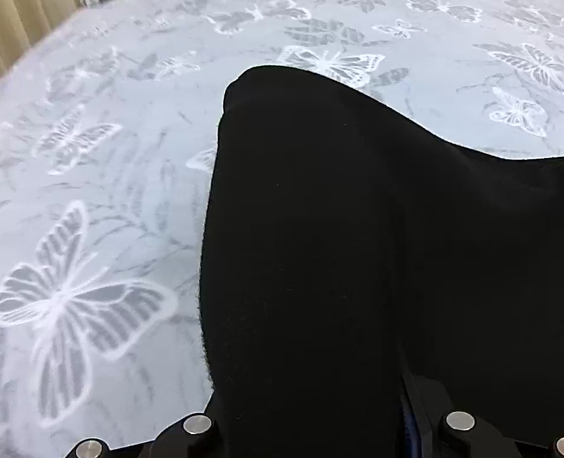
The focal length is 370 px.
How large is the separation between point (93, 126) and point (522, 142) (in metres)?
0.403

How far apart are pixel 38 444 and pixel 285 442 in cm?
18.1

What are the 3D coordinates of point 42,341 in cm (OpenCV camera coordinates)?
(-15.5, 6.6, 19.3)

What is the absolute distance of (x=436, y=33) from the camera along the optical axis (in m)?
0.404

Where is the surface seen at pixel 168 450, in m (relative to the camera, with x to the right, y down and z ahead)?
(-0.025, 0.045, 0.065)

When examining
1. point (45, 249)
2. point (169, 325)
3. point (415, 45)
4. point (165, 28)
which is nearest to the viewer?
point (169, 325)

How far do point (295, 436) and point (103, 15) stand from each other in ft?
2.913

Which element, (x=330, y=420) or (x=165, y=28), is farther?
(x=165, y=28)

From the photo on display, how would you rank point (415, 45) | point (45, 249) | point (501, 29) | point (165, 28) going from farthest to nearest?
point (165, 28) → point (501, 29) → point (415, 45) → point (45, 249)

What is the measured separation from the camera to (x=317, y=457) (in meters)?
0.066

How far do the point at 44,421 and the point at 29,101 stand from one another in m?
0.459

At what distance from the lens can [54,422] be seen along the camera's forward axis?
0.160 meters

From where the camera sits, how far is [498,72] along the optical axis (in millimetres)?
337

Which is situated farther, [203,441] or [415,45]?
[415,45]

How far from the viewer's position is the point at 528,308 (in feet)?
0.425

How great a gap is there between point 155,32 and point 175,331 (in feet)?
1.612

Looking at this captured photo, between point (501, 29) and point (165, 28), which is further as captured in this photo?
point (165, 28)

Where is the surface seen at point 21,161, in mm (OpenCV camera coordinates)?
(-287, -79, 328)

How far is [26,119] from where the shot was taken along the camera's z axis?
0.390 m

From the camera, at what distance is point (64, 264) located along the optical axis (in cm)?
23.0

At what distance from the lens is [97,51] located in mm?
494

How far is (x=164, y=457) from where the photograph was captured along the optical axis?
0.205 ft

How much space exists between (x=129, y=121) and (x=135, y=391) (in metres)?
0.256
